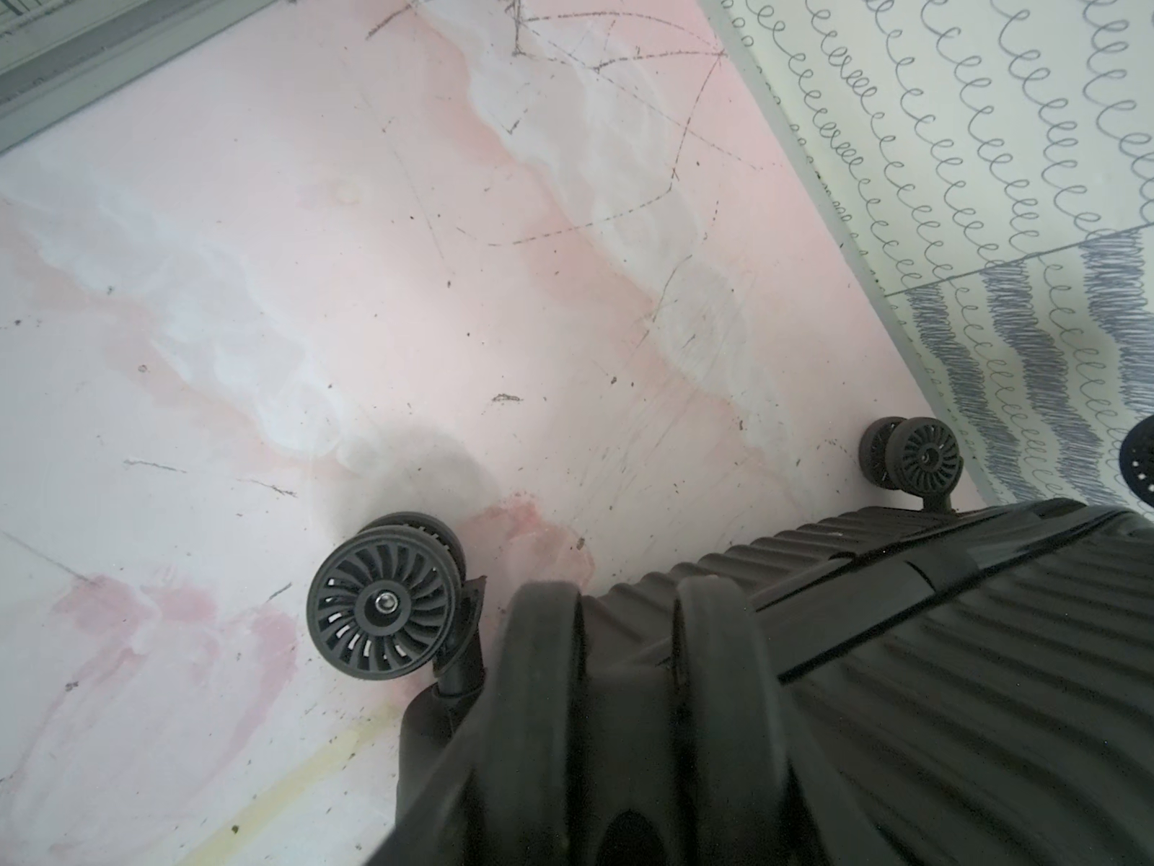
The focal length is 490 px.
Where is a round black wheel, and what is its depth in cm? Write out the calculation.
Location: (383, 593)
Edge pixels: (313, 580), (450, 623)
Span in pixels = √((450 − 313)² + (623 − 580)²) = 144 px
True span ≈ 4.9 cm
Distance = focal length × true span ÷ span in pixels = 490 × 4.9 ÷ 144 = 16.7 cm
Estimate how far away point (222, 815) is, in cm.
18.7
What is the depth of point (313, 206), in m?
0.203
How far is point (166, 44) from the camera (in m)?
0.180
